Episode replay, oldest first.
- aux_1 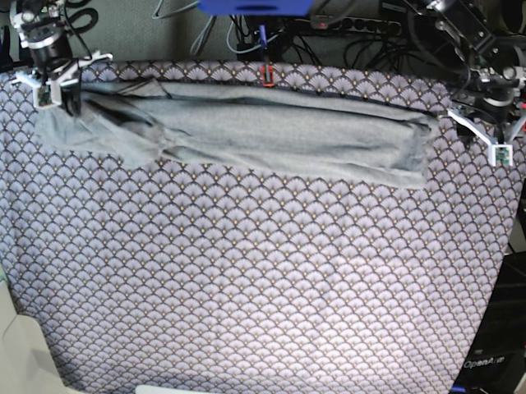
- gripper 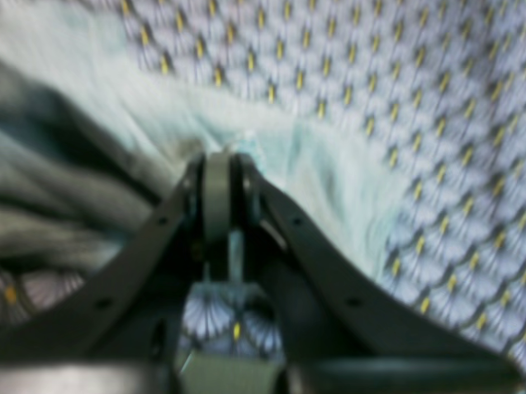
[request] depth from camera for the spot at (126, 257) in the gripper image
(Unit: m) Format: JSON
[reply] {"result_m": 0.067}
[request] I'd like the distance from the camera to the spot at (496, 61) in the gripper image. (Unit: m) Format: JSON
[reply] {"result_m": 0.267}
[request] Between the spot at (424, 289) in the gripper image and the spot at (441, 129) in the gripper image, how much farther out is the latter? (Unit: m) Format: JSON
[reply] {"result_m": 0.039}
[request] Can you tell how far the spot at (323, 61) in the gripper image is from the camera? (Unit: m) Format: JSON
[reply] {"result_m": 0.232}
